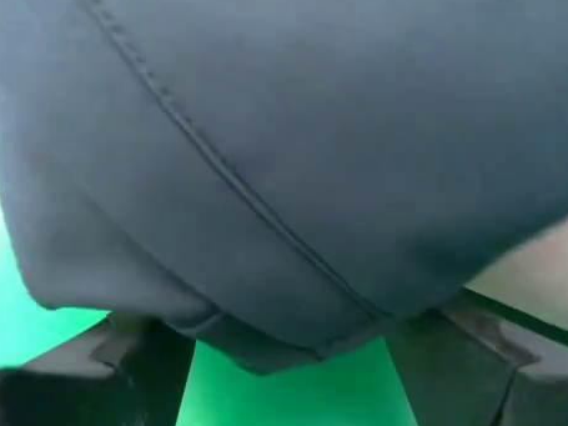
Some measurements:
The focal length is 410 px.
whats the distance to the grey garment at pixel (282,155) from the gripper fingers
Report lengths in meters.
0.059 m from the fingertips.

